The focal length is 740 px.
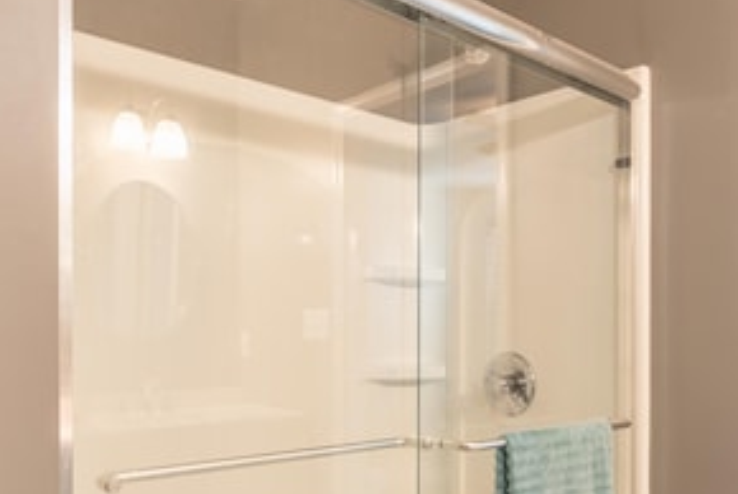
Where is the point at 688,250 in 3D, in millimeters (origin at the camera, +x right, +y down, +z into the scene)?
(804, 13, 1811)

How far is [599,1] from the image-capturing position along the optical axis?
2.11 metres

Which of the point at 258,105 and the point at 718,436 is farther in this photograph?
the point at 258,105

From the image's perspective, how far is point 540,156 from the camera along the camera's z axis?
185 cm

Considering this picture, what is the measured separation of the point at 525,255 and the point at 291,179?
2.22ft

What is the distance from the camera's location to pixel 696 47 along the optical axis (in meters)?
1.85

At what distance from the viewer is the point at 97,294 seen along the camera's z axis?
171 cm

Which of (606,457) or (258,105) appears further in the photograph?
(258,105)

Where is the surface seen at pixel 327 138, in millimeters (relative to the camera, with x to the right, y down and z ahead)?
(-107, -284, 2084)

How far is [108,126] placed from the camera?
1753 millimetres

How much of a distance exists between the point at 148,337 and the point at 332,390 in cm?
50

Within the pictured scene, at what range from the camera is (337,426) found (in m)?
2.02

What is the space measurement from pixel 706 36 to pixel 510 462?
1148 millimetres

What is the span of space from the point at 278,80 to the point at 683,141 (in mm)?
1051

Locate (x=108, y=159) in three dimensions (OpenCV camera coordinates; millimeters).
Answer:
(-573, -184, 1735)

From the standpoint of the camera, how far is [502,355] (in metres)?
1.71

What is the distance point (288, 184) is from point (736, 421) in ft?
4.24

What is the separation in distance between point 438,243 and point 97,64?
0.79 m

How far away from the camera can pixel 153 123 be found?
1883mm

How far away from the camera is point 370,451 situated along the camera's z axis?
79.4 inches
